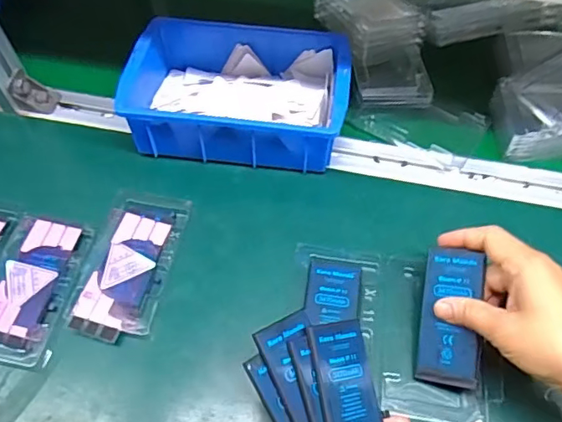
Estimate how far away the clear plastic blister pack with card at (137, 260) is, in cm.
44.6
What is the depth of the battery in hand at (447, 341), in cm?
39.2
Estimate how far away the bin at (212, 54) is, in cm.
51.2
